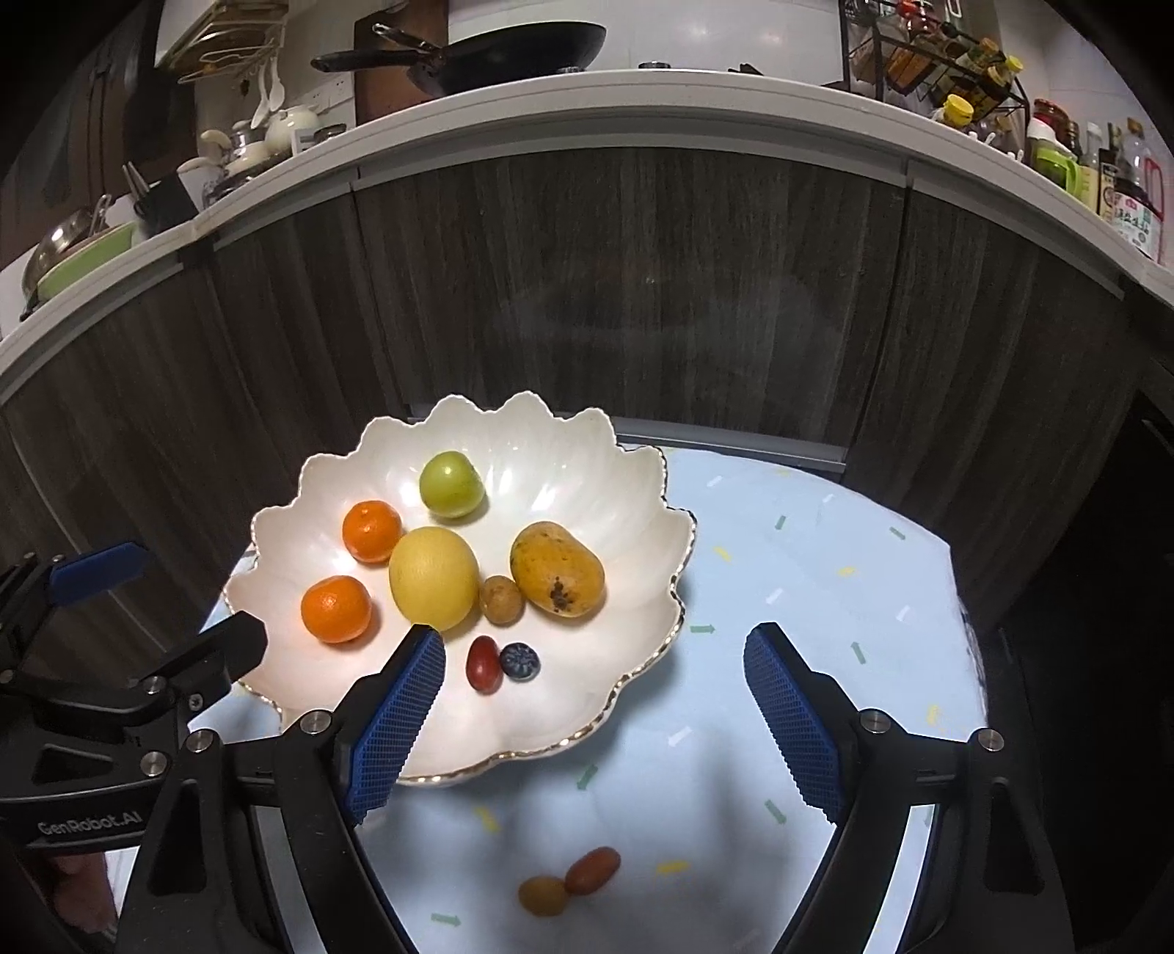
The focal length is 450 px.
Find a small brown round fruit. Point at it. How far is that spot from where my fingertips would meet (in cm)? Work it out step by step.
Where the fingertips would meet: pixel (597, 631), depth ≈ 12.9 cm
Small brown round fruit: pixel (503, 601), depth ≈ 25.3 cm
Forward = object depth - fingertip depth = 25.3 - 12.9 = 12.4 cm
Right of the fingertips ≈ -5.3 cm
Down from the fingertips ≈ 1.8 cm
Straight-line distance = √(forward² + right² + down²) = √(12.4² + (-5.3)² + 1.8²) = 13.6 cm
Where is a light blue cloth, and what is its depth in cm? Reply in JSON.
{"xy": [682, 783], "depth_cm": 19.3}
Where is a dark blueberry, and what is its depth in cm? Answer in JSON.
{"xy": [519, 660], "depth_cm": 23.2}
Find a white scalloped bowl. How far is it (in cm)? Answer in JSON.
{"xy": [540, 465], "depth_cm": 33.4}
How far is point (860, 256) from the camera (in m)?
0.327
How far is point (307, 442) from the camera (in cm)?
70.0
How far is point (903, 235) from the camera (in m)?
0.295
